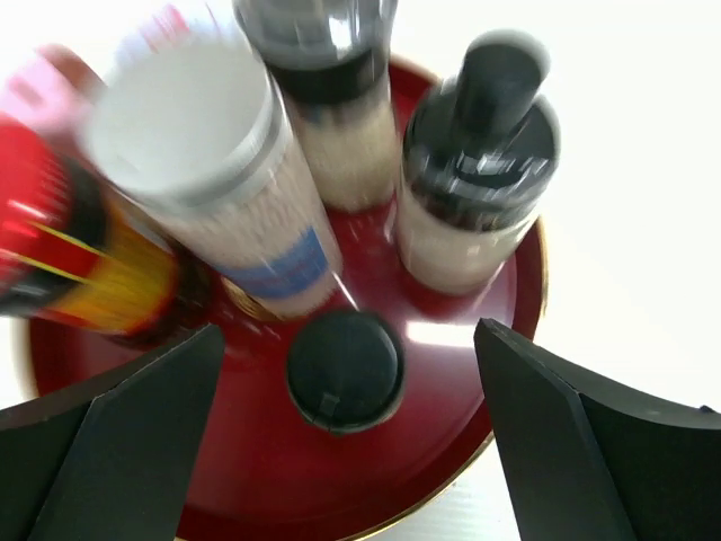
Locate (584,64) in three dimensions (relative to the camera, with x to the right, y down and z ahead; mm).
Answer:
(152, -143, 300)

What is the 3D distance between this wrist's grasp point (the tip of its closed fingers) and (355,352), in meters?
0.012

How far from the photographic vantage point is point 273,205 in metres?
0.147

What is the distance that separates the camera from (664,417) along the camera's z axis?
0.219 ft

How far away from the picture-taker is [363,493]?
226mm

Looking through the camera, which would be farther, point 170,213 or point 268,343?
point 268,343

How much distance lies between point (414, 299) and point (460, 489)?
10.4cm

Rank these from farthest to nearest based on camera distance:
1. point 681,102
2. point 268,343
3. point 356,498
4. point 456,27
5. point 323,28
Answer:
point 456,27
point 681,102
point 268,343
point 356,498
point 323,28

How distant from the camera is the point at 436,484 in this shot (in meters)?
0.208

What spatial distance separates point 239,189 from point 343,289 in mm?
139

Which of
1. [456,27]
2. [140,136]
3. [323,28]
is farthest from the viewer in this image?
[456,27]

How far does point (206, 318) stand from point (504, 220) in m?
0.182

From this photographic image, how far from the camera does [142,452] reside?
0.096m

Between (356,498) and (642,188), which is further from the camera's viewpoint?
(642,188)

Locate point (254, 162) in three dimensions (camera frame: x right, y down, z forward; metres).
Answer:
(-0.031, -0.032, 0.127)

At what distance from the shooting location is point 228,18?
0.682 ft

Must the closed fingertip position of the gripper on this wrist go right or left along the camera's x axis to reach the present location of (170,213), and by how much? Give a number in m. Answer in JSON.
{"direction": "left", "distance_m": 0.052}

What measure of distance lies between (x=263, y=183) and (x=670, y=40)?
321mm

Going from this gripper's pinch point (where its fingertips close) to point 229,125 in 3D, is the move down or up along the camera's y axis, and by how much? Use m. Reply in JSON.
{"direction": "up", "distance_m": 0.061}

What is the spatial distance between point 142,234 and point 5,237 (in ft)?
0.211

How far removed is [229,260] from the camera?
0.165m

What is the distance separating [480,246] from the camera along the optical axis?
19.0 centimetres

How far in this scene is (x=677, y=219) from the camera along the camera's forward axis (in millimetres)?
262

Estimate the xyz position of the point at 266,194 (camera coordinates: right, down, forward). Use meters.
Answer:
(-0.030, -0.025, 0.140)

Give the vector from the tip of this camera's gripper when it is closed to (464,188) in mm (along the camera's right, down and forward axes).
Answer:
(41, -49, 7)

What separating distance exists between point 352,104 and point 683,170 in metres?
0.219

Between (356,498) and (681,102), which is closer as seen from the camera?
(356,498)
